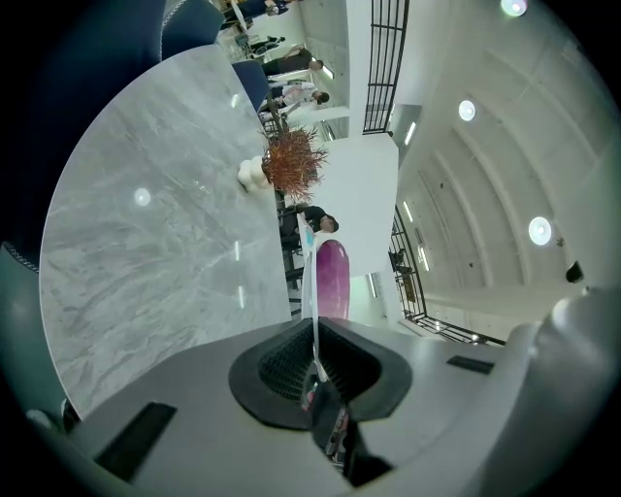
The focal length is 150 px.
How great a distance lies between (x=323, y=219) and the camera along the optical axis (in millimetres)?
2009

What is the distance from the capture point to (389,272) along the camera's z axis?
4195 mm

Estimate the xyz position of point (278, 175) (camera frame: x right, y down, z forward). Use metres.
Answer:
(-0.095, -0.201, 0.382)

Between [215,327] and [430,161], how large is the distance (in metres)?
7.63

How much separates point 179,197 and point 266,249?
34.2cm

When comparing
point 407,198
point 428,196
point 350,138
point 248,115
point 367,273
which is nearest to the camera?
point 248,115

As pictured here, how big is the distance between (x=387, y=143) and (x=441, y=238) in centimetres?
441.4

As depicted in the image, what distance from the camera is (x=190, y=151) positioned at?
0.21 m

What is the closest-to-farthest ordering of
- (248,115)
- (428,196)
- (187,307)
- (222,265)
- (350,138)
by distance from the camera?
(187,307)
(222,265)
(248,115)
(350,138)
(428,196)

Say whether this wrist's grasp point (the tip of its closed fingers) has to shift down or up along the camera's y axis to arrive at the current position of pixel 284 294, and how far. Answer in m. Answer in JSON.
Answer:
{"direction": "down", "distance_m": 0.145}

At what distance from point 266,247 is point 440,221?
23.284ft

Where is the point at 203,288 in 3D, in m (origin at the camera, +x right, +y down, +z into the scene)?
(-0.186, 0.071, 0.210)

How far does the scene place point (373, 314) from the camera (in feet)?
16.11

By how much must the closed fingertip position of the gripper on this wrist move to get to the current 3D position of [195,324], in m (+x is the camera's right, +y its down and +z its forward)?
(-0.187, 0.066, 0.063)

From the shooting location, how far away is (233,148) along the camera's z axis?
0.38 meters

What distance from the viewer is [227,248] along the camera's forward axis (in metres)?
0.30

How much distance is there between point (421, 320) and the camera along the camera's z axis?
12.825ft

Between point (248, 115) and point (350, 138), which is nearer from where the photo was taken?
point (248, 115)

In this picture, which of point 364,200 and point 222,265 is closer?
point 222,265

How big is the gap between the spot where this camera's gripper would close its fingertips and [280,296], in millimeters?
468

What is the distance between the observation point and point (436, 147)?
3.99m

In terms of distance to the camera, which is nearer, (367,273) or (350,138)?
(367,273)

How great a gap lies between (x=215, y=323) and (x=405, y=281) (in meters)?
5.39

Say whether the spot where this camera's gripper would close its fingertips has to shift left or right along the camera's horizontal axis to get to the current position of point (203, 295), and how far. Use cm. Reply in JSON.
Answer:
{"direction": "left", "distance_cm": 19.2}

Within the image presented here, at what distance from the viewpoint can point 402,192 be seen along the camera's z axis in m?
6.85

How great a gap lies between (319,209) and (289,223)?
48.6 centimetres

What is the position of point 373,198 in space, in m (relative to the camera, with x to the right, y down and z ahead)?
(1.468, -1.179, 3.340)
